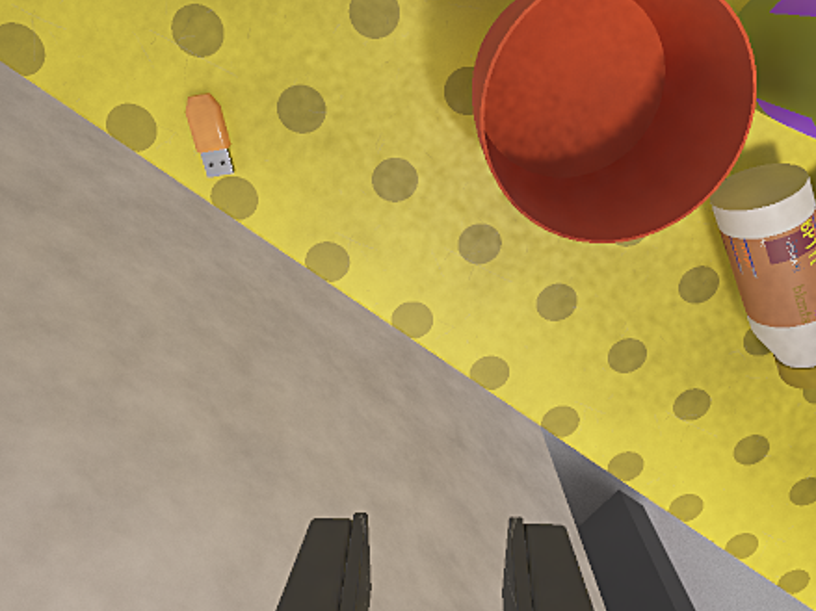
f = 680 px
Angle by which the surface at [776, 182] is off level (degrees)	90°
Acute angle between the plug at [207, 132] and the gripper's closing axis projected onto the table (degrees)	80°
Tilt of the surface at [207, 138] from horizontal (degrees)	1°
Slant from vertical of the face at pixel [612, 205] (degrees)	5°
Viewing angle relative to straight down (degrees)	27°
